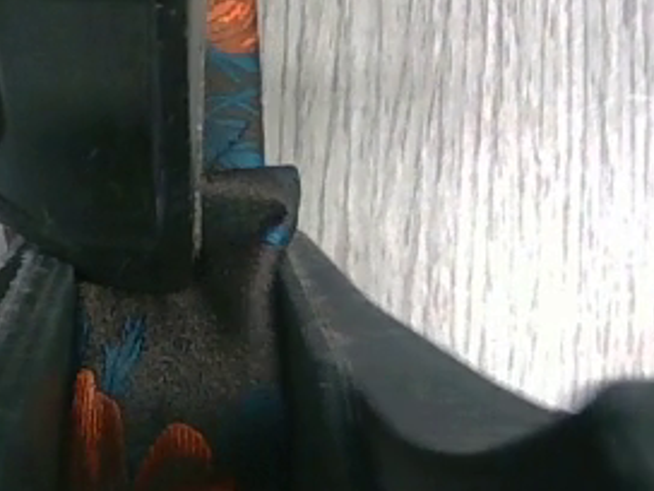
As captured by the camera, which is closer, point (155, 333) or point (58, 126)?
point (58, 126)

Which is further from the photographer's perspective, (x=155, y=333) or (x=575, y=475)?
(x=155, y=333)

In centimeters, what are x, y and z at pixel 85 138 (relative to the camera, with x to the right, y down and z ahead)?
(-2.7, -1.2, 10.2)

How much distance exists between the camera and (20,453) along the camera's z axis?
9.5 cm

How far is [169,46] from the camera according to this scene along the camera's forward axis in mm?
81

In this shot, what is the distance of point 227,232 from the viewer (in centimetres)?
13.4

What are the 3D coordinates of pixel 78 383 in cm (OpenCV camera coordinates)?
(-3.4, 1.9, 12.8)

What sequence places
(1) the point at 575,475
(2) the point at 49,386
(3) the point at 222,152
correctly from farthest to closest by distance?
(3) the point at 222,152 → (2) the point at 49,386 → (1) the point at 575,475

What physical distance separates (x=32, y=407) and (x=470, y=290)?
0.08 meters

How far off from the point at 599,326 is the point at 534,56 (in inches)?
1.72

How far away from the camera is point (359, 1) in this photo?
0.512 ft

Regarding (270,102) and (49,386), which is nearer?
(49,386)

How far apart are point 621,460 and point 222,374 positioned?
93mm

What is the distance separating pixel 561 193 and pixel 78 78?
89 millimetres

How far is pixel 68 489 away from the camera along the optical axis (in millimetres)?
126

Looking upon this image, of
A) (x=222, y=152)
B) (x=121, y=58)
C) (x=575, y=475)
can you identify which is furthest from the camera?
(x=222, y=152)

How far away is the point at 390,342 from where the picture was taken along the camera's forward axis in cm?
9.9

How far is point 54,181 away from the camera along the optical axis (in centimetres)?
10.8

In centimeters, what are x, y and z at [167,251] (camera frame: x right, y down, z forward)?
(-2.1, 0.1, 12.0)

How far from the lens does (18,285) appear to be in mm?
112

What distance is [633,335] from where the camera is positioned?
6.17 inches

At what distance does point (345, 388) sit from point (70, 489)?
0.06 meters

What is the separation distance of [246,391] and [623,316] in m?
0.06
